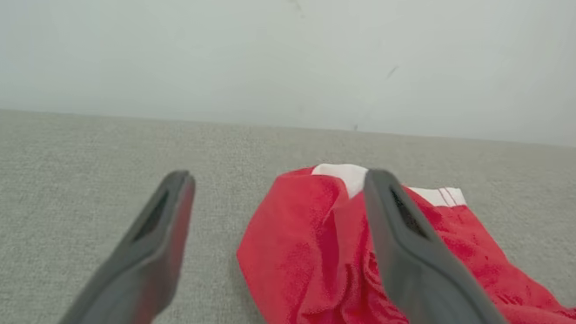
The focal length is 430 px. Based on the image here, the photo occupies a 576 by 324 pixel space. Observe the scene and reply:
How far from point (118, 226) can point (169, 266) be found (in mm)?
191

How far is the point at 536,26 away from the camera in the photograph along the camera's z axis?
62.0 centimetres

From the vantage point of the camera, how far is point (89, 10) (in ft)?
1.659

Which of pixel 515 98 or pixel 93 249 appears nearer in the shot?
pixel 93 249

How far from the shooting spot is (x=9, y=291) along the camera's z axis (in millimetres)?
209

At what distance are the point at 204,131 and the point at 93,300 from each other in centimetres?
32.1

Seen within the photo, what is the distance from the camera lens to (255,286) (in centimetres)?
21.1

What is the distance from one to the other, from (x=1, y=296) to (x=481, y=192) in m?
0.333

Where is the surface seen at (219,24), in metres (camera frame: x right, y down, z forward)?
(-0.088, -0.179, 0.542)

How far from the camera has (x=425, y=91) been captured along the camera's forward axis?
65.4 centimetres

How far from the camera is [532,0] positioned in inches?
23.47

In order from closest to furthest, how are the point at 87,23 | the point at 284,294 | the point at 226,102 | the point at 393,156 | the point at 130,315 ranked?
the point at 130,315, the point at 284,294, the point at 393,156, the point at 87,23, the point at 226,102

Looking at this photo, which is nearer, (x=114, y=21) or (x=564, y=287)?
(x=564, y=287)

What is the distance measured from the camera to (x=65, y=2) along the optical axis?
0.495 m

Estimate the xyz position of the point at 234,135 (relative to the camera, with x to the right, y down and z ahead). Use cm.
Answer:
(-4.7, -2.5, 38.3)

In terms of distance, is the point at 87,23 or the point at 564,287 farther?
the point at 87,23

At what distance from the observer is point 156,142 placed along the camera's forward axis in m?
0.349

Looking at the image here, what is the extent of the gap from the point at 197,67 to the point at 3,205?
0.354 m

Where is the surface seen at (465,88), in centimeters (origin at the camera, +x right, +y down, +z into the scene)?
(27.1, -11.4, 66.2)

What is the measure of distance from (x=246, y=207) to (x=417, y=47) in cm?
43.0

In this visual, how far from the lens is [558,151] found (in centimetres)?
47.7

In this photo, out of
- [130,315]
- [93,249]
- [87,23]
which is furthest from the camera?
[87,23]
